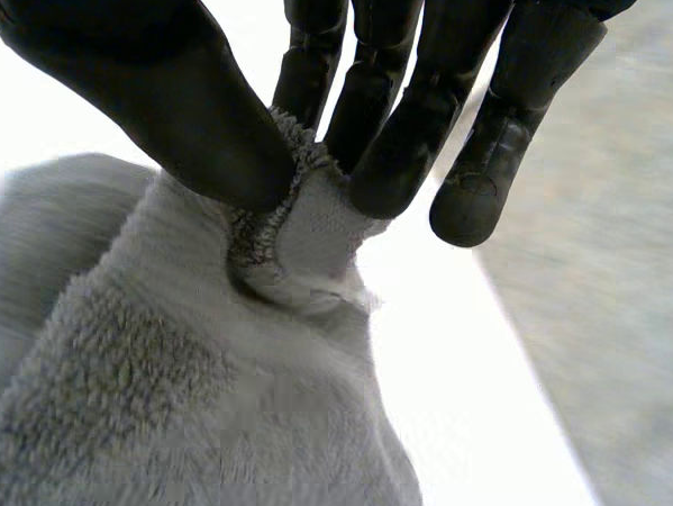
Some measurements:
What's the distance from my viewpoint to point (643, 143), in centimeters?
Its depth is about 62.8 centimeters.

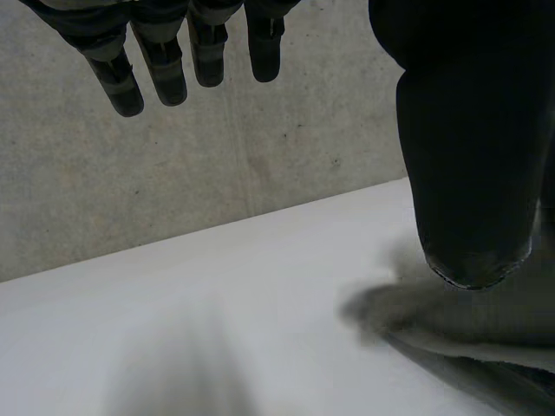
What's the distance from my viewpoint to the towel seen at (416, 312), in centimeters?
Its depth is about 29.8 centimeters.

